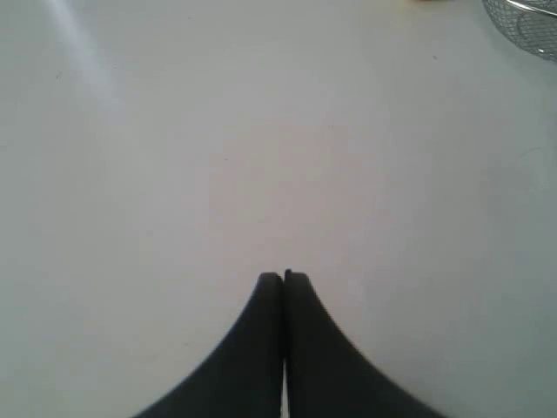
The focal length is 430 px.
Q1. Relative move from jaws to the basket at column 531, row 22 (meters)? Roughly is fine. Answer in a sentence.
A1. The basket at column 531, row 22 is 0.20 meters to the right, 0.08 meters up and 0.27 meters forward.

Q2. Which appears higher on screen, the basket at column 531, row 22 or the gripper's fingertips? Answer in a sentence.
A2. The basket at column 531, row 22 is higher in the image.

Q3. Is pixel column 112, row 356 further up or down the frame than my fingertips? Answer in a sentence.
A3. Pixel column 112, row 356 is further down in the frame.

